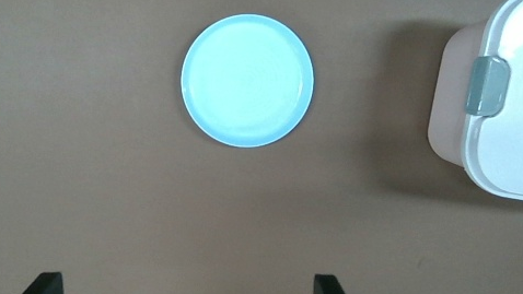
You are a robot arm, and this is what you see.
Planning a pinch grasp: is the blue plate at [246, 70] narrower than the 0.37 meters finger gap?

yes

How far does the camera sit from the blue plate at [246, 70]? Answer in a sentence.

The blue plate at [246, 70] is at a depth of 60.8 centimeters.

